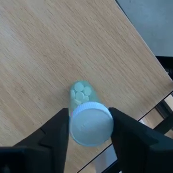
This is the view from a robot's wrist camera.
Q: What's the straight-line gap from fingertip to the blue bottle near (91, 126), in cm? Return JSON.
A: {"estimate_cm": 2.1}
